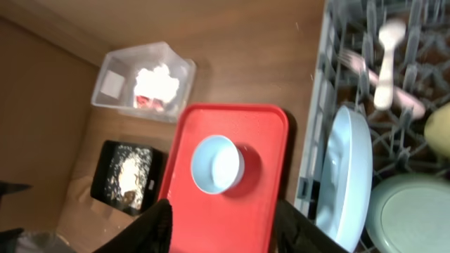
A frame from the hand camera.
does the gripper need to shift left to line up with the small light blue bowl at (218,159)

yes

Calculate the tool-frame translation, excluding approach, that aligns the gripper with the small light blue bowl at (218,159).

left by 1.2 centimeters, then down by 20.8 centimeters

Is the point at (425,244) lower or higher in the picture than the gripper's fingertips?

lower

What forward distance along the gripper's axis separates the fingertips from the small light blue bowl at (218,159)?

36.2 centimeters

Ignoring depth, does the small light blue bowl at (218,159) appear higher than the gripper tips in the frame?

yes

